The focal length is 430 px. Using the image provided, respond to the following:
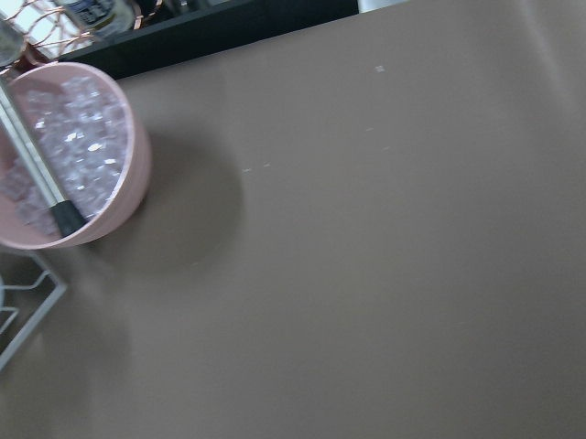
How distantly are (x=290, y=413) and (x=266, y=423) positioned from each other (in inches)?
1.05

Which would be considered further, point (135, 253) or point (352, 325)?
point (135, 253)

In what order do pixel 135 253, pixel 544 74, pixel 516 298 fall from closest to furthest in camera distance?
pixel 516 298 < pixel 544 74 < pixel 135 253

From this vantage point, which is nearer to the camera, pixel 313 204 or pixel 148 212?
pixel 313 204

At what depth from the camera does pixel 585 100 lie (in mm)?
412

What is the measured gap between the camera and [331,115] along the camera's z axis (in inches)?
18.84

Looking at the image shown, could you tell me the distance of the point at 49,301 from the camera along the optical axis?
49.3 cm

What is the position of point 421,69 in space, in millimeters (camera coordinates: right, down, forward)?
(138, -164, 459)

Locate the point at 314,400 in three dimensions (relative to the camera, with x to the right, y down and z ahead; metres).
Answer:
(0.021, 0.176, 0.420)

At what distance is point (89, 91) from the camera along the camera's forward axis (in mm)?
443

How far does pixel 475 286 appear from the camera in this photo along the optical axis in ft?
1.337

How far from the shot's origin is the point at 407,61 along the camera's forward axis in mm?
464

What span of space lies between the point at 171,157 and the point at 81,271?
6.68 inches

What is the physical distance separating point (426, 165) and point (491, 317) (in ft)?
0.533

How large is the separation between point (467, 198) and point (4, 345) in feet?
1.782

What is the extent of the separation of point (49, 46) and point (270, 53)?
31.5 cm

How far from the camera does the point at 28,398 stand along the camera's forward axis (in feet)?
1.603

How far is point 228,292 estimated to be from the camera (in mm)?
462

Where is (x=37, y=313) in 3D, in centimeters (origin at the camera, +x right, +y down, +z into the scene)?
(-29.5, 10.5, 49.0)

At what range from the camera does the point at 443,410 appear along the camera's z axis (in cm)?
39.3

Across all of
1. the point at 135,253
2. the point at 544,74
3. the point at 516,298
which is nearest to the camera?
the point at 516,298

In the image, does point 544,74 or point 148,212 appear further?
point 148,212

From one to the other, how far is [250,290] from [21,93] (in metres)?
0.322
